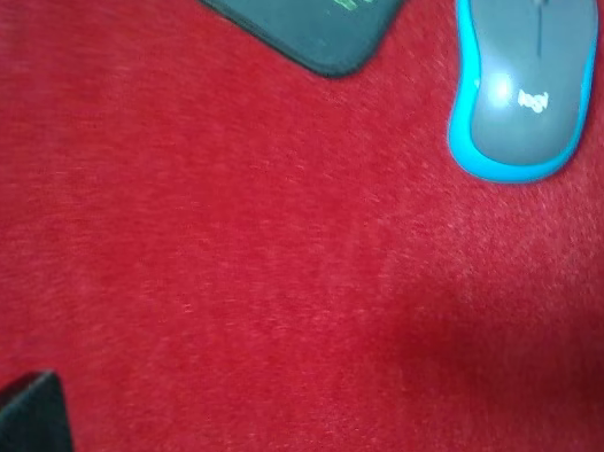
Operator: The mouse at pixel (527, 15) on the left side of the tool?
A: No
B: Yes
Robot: A
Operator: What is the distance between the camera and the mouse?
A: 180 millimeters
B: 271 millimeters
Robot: B
